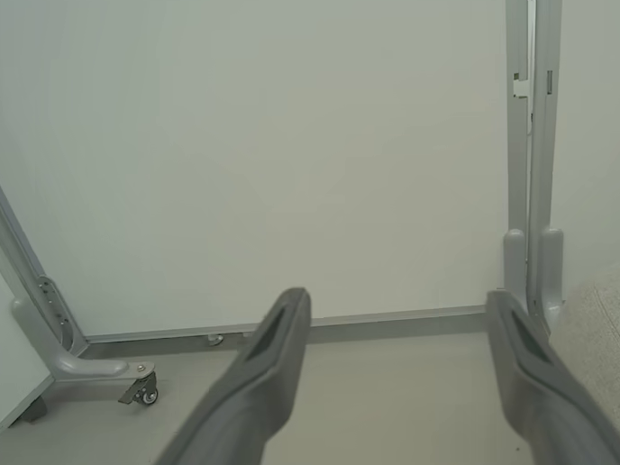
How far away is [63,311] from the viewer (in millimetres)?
1029

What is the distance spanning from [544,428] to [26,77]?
0.974m

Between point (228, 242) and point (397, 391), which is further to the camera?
point (228, 242)

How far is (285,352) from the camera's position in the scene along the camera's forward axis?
91mm

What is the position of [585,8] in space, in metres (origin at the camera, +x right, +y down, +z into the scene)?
(0.402, -0.332, 0.611)

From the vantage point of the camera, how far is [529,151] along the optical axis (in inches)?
27.77

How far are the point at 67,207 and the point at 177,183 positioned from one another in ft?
0.786

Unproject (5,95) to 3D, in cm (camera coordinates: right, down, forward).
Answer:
(-52.4, -23.7, 86.0)

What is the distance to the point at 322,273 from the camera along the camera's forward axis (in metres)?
0.882

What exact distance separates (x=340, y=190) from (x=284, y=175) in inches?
4.04

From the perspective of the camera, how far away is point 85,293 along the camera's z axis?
101.5 centimetres

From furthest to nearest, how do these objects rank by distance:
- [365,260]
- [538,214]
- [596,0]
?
[365,260], [538,214], [596,0]

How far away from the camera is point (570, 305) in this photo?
0.433 meters

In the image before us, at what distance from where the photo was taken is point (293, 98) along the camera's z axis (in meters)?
0.760

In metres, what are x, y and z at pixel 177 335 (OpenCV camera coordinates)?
(-0.290, 0.231, 1.020)

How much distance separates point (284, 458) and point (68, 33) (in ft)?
2.540

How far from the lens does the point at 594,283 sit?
0.419 meters

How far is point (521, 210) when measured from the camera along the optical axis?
743mm

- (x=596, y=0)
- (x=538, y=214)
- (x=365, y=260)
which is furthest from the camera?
(x=365, y=260)

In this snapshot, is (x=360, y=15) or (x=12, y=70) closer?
(x=360, y=15)

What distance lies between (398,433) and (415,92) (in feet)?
1.831

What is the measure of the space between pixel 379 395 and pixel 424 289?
22.1 cm

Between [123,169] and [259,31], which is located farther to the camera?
[123,169]
